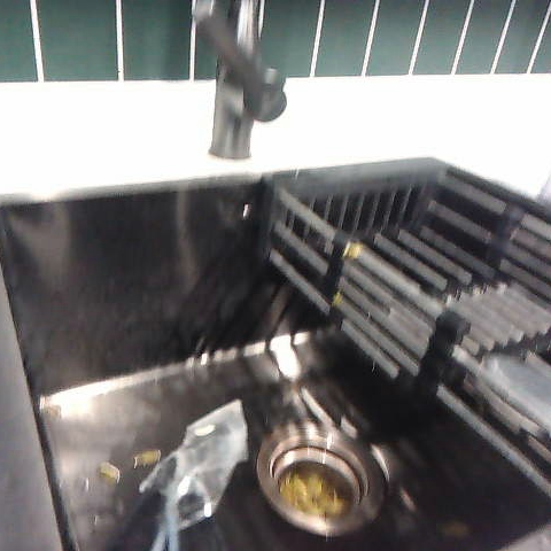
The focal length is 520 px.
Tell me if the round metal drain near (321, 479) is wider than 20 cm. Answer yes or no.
no
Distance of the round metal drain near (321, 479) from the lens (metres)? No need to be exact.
Roughly 0.48 m from the viewpoint.
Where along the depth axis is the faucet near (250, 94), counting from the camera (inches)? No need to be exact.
The depth is 17 in.
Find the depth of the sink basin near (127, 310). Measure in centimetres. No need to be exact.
The depth is 49 cm.
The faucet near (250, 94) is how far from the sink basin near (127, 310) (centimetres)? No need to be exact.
They're about 22 cm apart.
